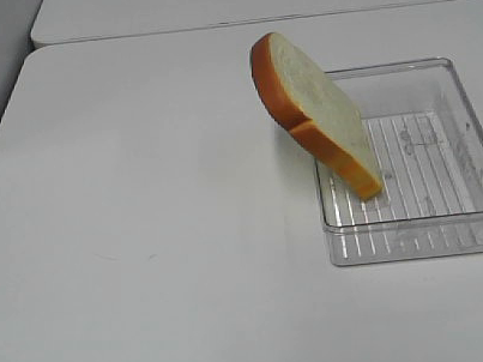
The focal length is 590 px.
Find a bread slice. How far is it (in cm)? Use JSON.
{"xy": [301, 97], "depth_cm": 43.3}
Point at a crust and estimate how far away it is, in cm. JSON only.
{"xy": [270, 88], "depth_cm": 41.8}
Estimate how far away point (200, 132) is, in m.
0.568
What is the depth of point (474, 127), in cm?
46.6
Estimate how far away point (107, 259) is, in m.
0.475
